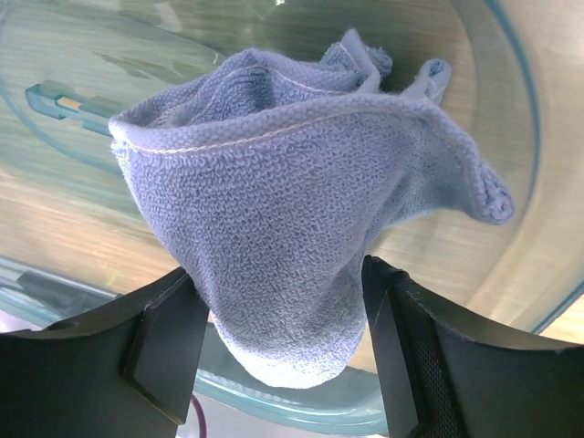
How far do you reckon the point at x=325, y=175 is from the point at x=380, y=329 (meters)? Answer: Around 0.06m
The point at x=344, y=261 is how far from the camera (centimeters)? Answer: Around 11cm
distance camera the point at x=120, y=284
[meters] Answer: Around 0.34m
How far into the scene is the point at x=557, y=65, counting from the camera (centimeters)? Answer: Around 12cm
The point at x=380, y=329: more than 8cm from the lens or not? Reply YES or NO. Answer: YES
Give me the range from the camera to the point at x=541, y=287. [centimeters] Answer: Around 18cm
